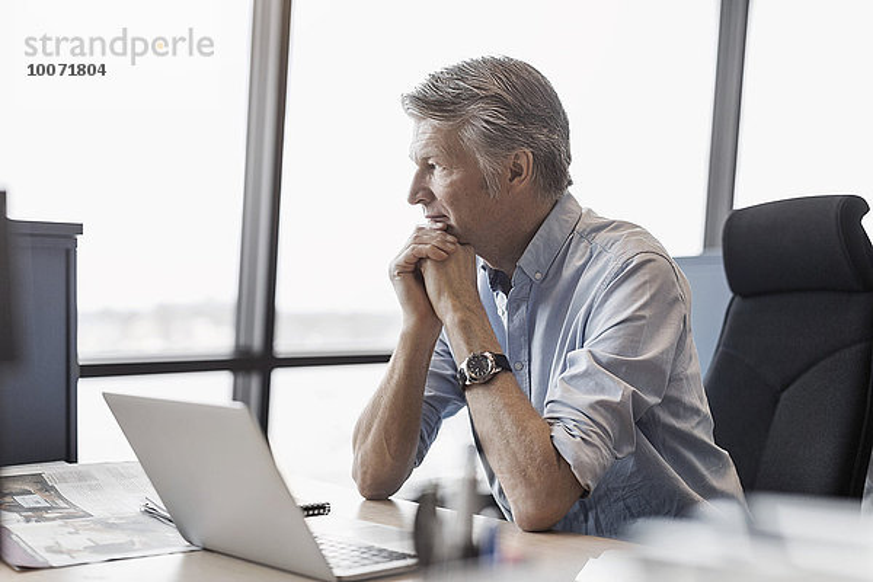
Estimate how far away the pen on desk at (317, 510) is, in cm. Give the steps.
Edges: (300, 509), (331, 507)
Actual size ≈ 3.3 cm
Size in the image = √((331 - 300)² + (509 - 507)²) = 31 px
Focal length ≈ 1790 px
Distance = focal length · actual size / size in the image = 1790 · 3.3 / 31 = 190.5 cm
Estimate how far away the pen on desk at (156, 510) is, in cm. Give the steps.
Edges: (141, 505), (175, 526)
Actual size ≈ 4.2 cm
Size in the image = √((175 - 141)² + (526 - 505)²) = 40 px
Distance = focal length · actual size / size in the image = 1790 · 4.2 / 40 = 187.9 cm
